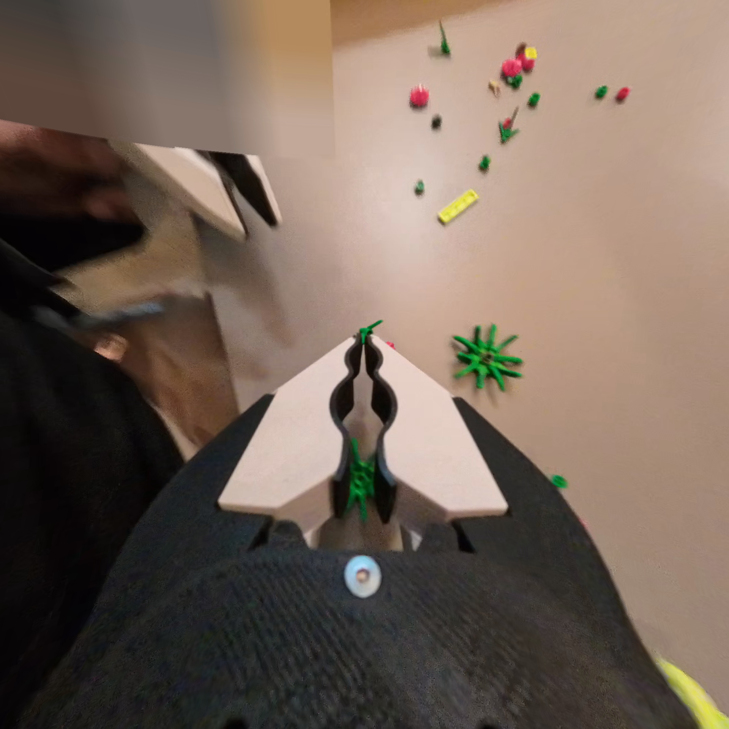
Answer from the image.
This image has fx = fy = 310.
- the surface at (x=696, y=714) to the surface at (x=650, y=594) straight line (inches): 2
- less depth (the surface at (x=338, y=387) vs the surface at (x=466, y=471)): surface at (x=466, y=471)
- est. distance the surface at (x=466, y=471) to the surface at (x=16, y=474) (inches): 8
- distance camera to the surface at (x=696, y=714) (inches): 5
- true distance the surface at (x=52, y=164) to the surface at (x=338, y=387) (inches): 8
